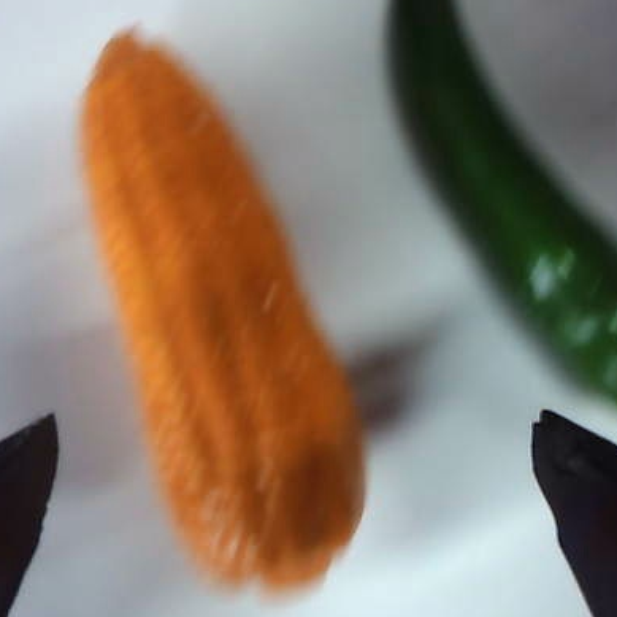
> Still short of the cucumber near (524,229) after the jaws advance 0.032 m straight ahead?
yes
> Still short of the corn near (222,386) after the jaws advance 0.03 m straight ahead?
no
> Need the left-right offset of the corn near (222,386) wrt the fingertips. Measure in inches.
0.6 in to the left
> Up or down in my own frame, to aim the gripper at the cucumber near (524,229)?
up
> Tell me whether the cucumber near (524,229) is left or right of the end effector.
right
